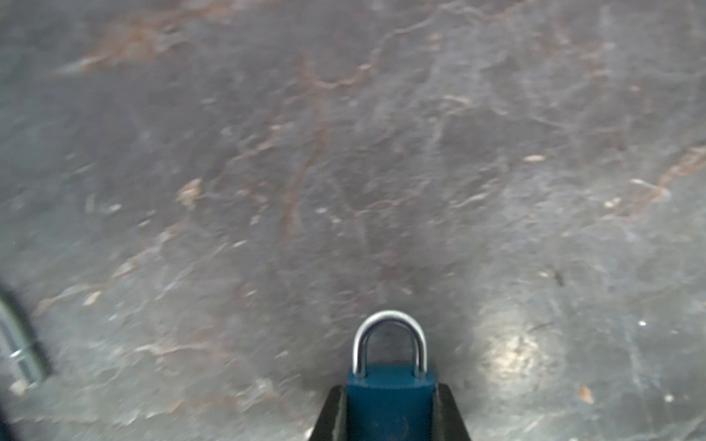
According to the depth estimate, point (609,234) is 0.082 m from the camera.
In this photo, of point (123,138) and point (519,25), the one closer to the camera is point (519,25).
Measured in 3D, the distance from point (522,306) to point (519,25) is 0.071 m.
